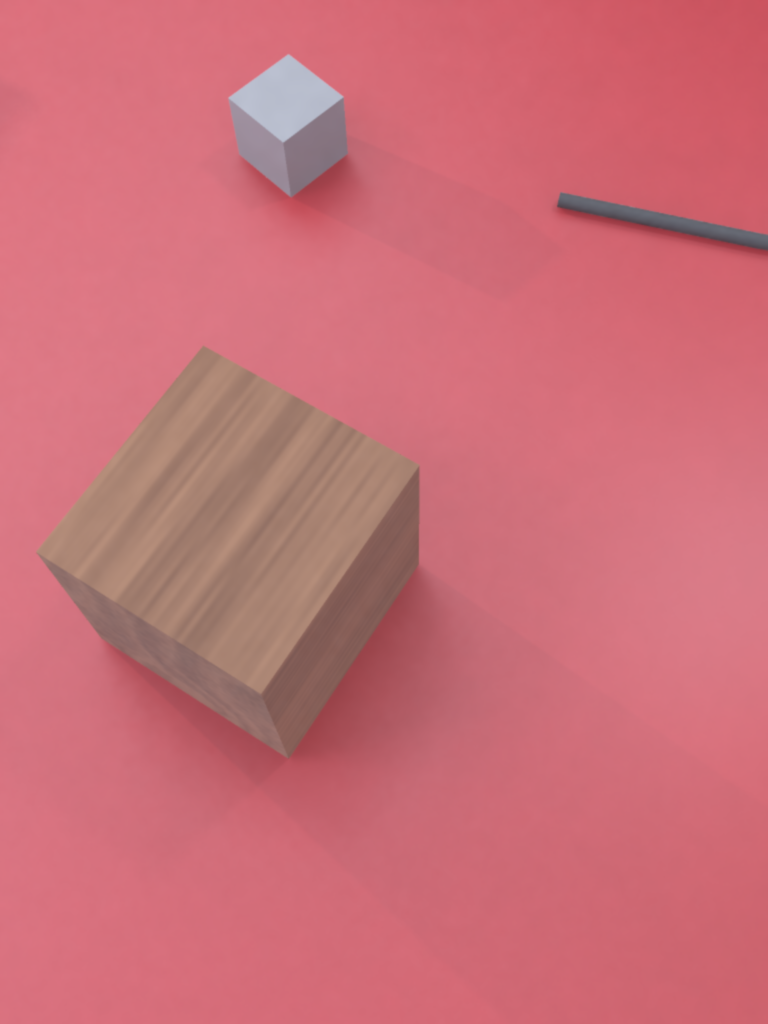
**Where along the depth axis is the spot at (227, 808), counting from the camera? Use a full sentence.**
In this image, the depth of the spot at (227, 808) is roughly 281 mm.

**From the camera, how far is the cube at (289, 125)? Use a full sentence.**
From the lens, the cube at (289, 125) is about 337 mm away.

**Does the spot at (152, 535) lie beyond 400 mm of the camera?**
nope

**in the picture how much farther away the spot at (382, 21) is than the block at (242, 547)
Use a full sentence.**
The depth of the spot at (382, 21) exceeds that of the block at (242, 547) by 138 mm.

**Distance to the spot at (716, 681) exceeds distance to the spot at (248, 491) by how much? Use a full sentence.**
The spot at (716, 681) sits deeper in the scene than the spot at (248, 491), by 39 mm.

**What is the depth value of the spot at (332, 535)? Use a full sentence.**
Relative to the camera, the spot at (332, 535) sits at a depth of 247 mm.

**Checking: how far is the spot at (284, 437) from my camera right now? Use a full sentence.**
The scene depth at the spot at (284, 437) is 257 mm.

